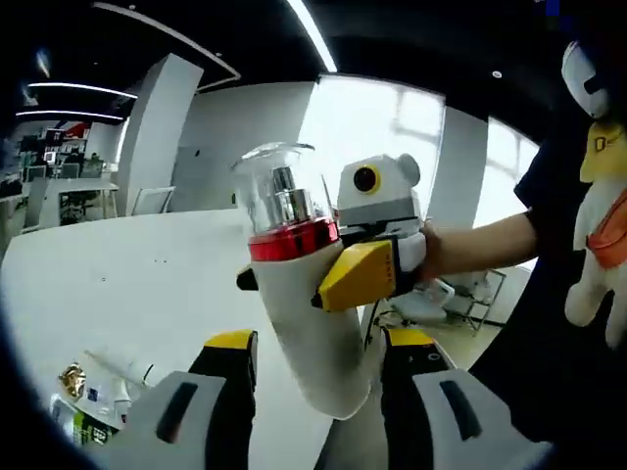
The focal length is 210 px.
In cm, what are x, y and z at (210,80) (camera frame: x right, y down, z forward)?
(-198.5, -281.6, 262.2)

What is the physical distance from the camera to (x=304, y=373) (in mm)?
98

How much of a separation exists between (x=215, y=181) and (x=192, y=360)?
3.118m

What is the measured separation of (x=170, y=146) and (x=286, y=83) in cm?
190.8

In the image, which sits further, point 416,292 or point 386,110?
point 386,110

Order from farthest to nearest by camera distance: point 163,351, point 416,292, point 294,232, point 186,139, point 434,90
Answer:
point 186,139 > point 434,90 > point 416,292 > point 163,351 > point 294,232

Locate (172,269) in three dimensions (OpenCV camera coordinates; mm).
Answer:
(-430, 105, 496)

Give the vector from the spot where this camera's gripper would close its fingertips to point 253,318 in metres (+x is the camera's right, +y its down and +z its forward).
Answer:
(-0.145, 0.140, 0.300)

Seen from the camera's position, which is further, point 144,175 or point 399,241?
point 144,175

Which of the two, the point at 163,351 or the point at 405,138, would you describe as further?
the point at 405,138

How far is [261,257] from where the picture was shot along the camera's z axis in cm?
8.4

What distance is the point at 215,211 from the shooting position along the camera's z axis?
4.387 ft

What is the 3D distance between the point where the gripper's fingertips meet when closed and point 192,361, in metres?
0.293

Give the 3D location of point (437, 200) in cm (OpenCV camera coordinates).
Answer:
(140.0, -40.1, 213.1)

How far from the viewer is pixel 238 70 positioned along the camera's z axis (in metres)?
2.401

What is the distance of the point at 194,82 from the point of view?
6.583 feet

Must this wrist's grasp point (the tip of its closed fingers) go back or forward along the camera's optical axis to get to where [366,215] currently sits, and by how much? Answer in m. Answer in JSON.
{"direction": "forward", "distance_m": 0.065}

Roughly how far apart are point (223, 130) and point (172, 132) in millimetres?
855

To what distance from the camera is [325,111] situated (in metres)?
2.407

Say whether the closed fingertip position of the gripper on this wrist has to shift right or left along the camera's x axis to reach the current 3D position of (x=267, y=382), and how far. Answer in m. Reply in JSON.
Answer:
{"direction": "left", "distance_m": 0.080}

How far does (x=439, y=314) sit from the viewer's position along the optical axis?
4.418 ft

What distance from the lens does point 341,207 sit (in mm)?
207

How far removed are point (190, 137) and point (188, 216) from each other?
2877mm

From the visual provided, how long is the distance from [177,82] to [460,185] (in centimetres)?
394.4

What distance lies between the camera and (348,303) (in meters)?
0.074

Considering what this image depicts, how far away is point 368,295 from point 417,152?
264.0cm

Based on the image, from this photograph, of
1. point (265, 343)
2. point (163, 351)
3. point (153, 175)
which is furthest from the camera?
point (153, 175)
